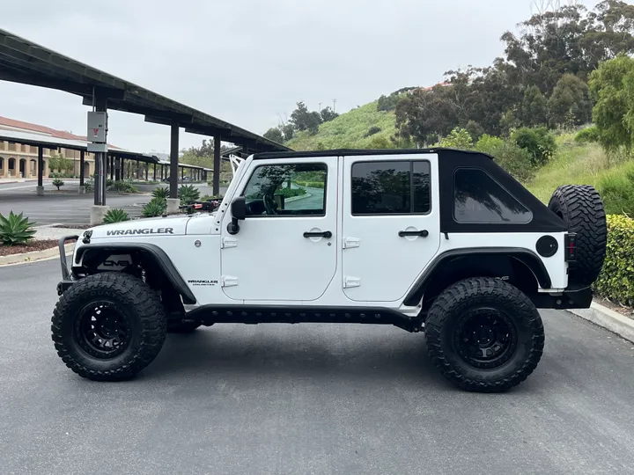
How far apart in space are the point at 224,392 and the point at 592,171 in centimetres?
1608

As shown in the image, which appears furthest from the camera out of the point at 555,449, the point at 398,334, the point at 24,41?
the point at 24,41

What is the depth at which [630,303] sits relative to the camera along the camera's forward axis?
7.54 m

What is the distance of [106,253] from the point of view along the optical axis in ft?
18.1

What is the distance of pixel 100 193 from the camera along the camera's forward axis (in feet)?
66.9

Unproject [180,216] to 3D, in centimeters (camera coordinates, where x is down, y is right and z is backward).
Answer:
(-20, -132, -582)

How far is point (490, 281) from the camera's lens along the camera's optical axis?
201 inches

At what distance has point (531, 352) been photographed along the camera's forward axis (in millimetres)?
4992

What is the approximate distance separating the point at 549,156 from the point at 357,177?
81.2ft

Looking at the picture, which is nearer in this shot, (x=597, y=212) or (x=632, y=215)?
(x=597, y=212)

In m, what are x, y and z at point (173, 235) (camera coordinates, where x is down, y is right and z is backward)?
(-0.02, -1.28, -5.37)

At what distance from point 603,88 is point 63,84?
18.6m

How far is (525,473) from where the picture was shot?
366 cm

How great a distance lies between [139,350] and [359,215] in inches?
88.0

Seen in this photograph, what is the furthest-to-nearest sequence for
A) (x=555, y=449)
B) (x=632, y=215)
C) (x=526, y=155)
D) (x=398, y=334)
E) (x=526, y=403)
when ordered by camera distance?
(x=526, y=155) → (x=632, y=215) → (x=398, y=334) → (x=526, y=403) → (x=555, y=449)

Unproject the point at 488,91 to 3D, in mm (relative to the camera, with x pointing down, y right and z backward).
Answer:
(-14604, 17163, -60344)

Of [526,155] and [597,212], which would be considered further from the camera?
[526,155]

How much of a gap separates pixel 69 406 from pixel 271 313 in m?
1.77

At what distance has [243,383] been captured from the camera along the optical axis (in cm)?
533

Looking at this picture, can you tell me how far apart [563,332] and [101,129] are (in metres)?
16.7

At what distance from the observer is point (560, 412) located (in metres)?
4.67

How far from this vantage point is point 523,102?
175ft
